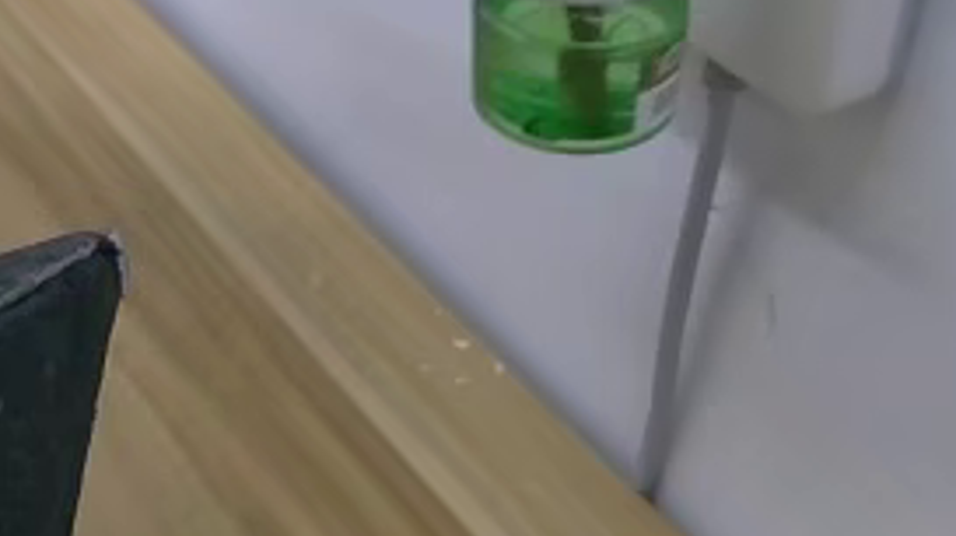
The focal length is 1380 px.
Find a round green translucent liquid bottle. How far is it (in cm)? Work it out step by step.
Location: (572, 75)
Opposite edges: (474, 62), (677, 73)
Apparent span = sqrt((677 - 474)^2 + (73 - 62)^2) = 203 px
Physical span ≈ 3.9 cm
Depth = focal length * physical span / apparent span = 1380 * 3.9 / 203 = 26.5 cm
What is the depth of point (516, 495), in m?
0.446
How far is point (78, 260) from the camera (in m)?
0.093
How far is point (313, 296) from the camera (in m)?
0.521
